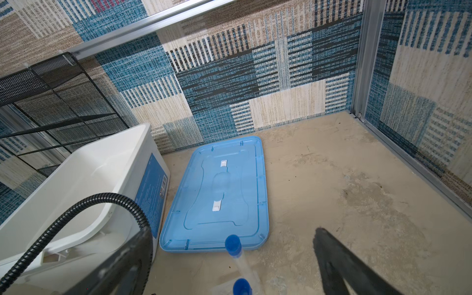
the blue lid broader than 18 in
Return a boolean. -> False
